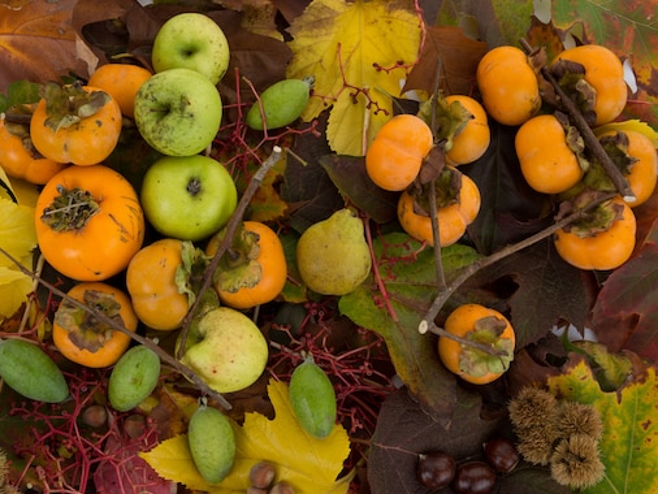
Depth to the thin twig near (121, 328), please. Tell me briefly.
From where the picture was taken, the thin twig near (121, 328) is about 718 mm away.
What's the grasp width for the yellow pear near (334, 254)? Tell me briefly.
The yellow pear near (334, 254) measures 53 mm across.
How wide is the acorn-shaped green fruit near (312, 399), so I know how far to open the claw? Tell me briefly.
In reality, the acorn-shaped green fruit near (312, 399) is 31 mm wide.
